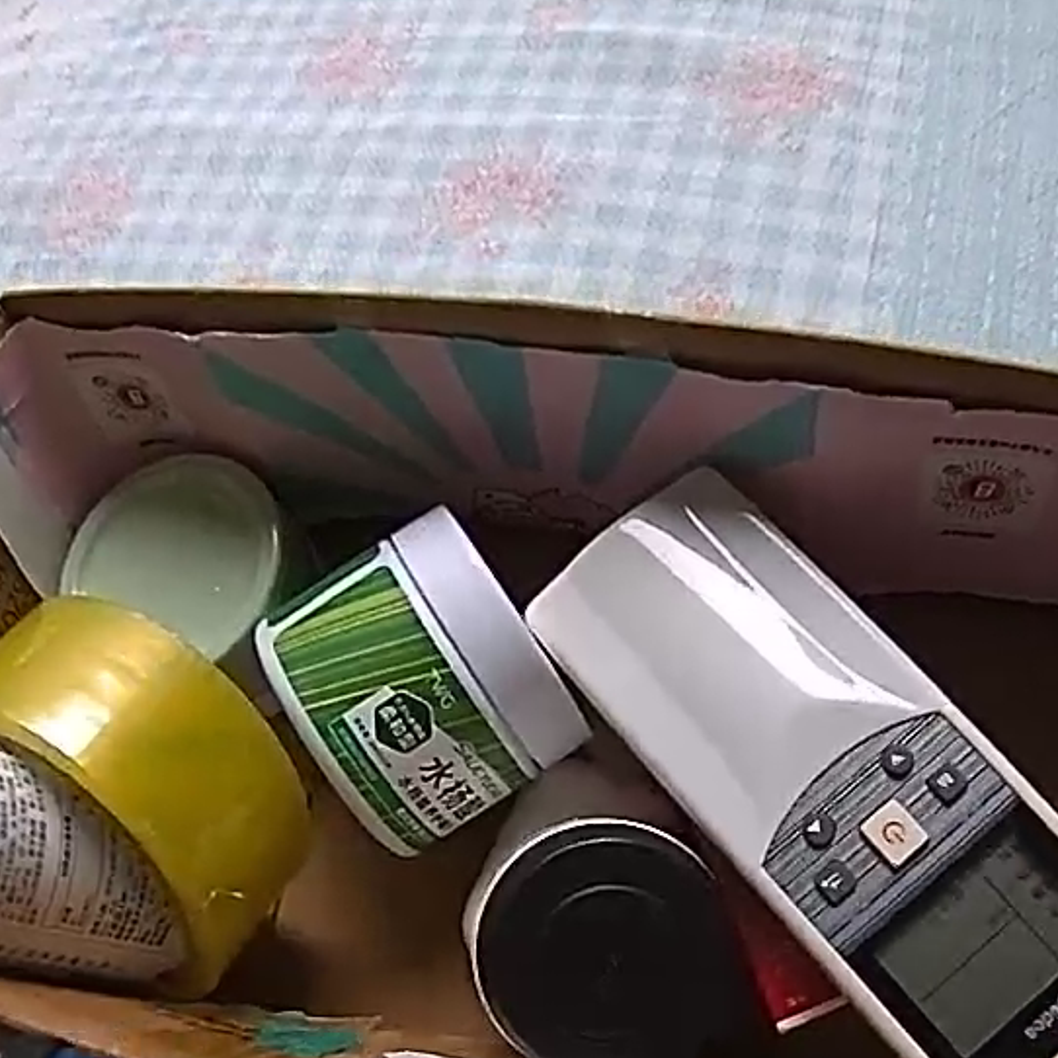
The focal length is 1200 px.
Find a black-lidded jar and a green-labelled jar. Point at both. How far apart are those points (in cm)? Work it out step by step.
Black-lidded jar: at (604, 918), depth ≈ 24.3 cm
Green-labelled jar: at (424, 674), depth ≈ 25.7 cm
Offset across the image ≈ 6.4 cm
Depth offset = 25.7 − 24.3 = 1.4 cm
Straight-line distance = √(offset across the image² + depth offset²) = √(6.4² + 1.4²) = 6.6 cm
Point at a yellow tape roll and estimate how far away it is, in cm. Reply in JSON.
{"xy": [143, 723], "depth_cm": 24.3}
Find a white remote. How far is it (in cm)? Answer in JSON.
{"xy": [846, 791], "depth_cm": 23.5}
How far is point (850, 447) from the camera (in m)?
0.25
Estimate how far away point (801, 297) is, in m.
0.35
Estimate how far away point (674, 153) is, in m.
0.38
